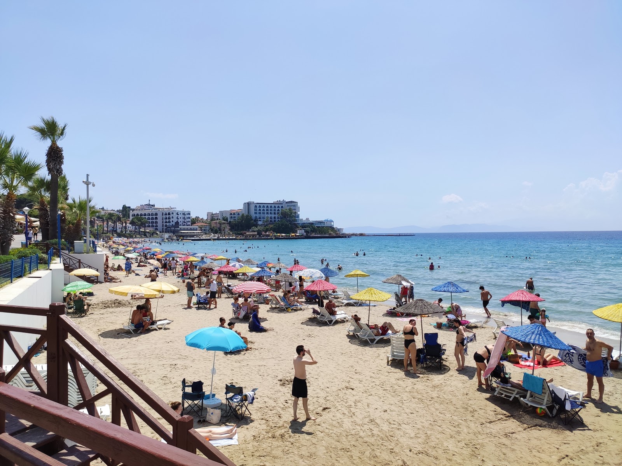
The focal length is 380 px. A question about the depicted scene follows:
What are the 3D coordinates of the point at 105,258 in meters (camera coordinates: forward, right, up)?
(31.69, -17.28, -2.18)

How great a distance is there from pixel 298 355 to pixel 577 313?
58.1 feet

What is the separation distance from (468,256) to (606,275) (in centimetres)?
2845

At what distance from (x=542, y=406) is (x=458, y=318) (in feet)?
24.0

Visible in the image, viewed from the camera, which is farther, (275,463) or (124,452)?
(275,463)

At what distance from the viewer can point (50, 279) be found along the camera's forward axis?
14.6 meters

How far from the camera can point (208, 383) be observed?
8.27 metres

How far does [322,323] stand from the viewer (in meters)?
14.6

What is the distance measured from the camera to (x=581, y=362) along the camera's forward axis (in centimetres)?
867

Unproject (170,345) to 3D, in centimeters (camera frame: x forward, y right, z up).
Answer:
(1096, -410, -328)

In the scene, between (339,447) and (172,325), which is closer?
(339,447)

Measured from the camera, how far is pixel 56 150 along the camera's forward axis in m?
24.6

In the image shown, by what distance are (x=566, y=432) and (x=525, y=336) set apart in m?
1.74

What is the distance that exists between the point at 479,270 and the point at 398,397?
3694 cm

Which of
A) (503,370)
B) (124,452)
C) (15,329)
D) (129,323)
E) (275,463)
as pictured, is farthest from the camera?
(129,323)

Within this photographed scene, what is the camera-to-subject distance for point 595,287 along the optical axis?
2706 centimetres

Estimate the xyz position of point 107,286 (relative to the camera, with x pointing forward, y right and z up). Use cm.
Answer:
(2136, -1153, -301)

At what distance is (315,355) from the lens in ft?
34.3

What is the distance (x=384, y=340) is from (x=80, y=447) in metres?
10.2

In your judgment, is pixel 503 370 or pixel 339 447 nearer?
pixel 339 447

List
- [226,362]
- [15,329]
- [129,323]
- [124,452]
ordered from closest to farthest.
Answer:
[124,452] → [15,329] → [226,362] → [129,323]

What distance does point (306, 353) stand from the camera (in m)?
8.14

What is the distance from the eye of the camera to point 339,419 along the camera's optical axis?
6801 mm
